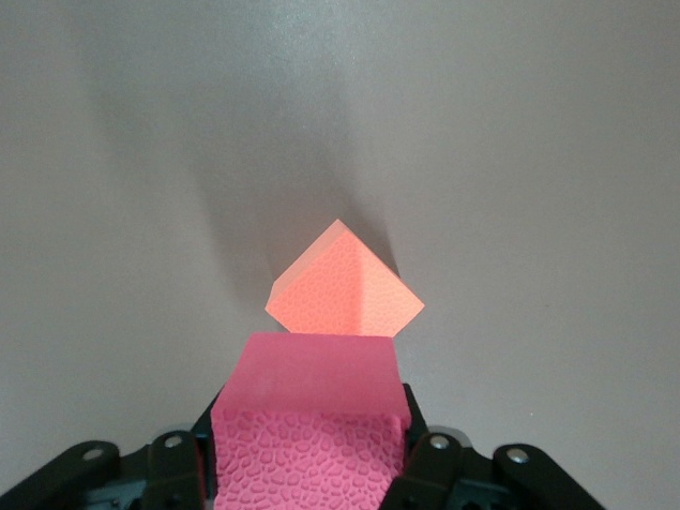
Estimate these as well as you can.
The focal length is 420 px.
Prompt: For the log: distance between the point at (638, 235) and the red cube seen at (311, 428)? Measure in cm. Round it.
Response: 28

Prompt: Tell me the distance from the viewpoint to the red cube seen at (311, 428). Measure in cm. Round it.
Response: 12

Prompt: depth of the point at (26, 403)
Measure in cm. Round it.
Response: 28

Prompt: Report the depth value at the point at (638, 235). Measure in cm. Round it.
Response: 28

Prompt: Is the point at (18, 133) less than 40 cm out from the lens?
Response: Yes

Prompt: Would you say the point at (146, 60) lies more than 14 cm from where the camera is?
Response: Yes

